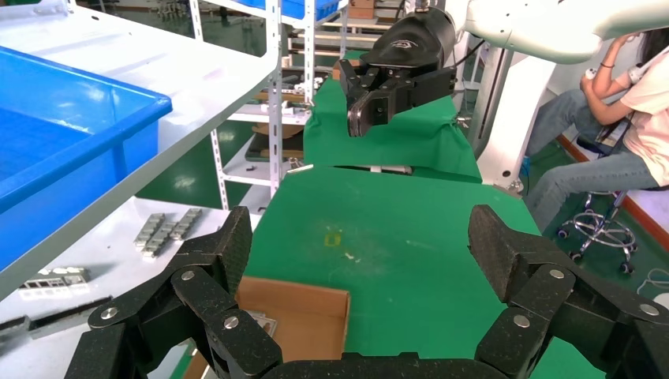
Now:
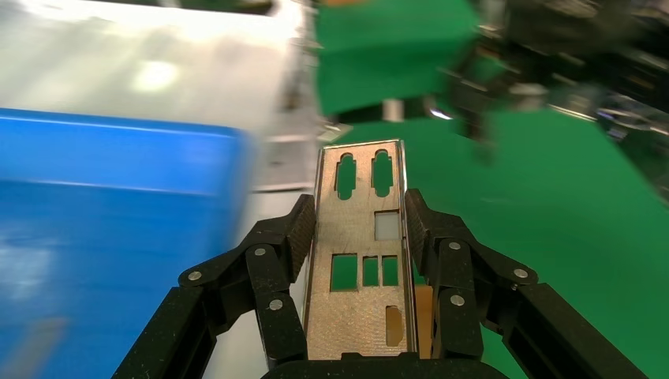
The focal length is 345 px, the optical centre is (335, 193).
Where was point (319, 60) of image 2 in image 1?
[311, 117]
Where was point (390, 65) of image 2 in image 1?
[375, 134]
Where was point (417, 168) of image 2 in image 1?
[360, 206]
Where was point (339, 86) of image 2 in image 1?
[328, 143]
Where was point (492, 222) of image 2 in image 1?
[408, 258]
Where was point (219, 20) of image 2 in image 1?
[219, 51]
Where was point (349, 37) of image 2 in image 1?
[344, 104]
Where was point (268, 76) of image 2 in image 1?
[235, 89]
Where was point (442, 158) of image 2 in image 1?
[385, 203]
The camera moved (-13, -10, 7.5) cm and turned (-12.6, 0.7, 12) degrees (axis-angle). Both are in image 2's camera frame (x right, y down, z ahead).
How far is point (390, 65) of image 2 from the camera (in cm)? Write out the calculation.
In image 1: (375, 134)
Lens distortion: small
With the camera's turn undone = (375, 134) rotated by (12.6, -0.7, -12) degrees = (351, 45)
Disparity in x = 351 - 390 = -39 px
Pixels from centre = 351 - 335 = 16 px
Depth = (focal length * move right - pixels from centre * move ahead) / disparity = (345 * (-13) - 16 * 7.5) / (-39) = (-4485 - 120) / (-39) = -4605 / (-39) = 118.1 cm
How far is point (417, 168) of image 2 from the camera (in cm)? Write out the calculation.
In image 1: (360, 206)
Lens distortion: small
With the camera's turn undone = (360, 206) rotated by (12.6, -0.7, -12) degrees = (350, 125)
Disparity in x = 350 - 417 = -67 px
Pixels from centre = 350 - 335 = 15 px
Depth = (focal length * move right - pixels from centre * move ahead) / disparity = (345 * (-13) - 15 * 7.5) / (-67) = (-4485 - 112.5) / (-67) = -4597.5 / (-67) = 68.6 cm
